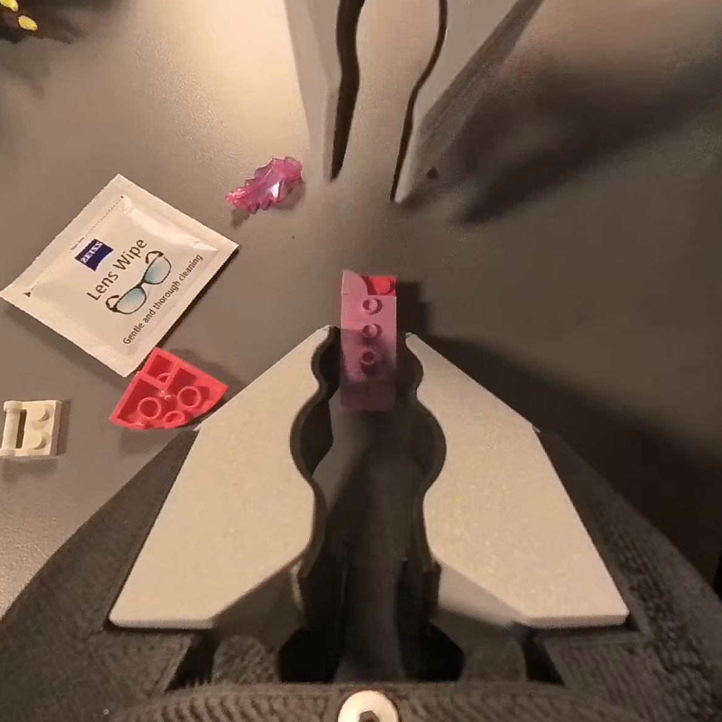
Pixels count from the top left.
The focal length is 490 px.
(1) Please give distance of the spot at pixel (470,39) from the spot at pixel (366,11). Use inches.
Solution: 4.4 inches
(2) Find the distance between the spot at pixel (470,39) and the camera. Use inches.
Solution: 4.5 inches
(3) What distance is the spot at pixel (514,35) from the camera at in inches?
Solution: 4.7 inches
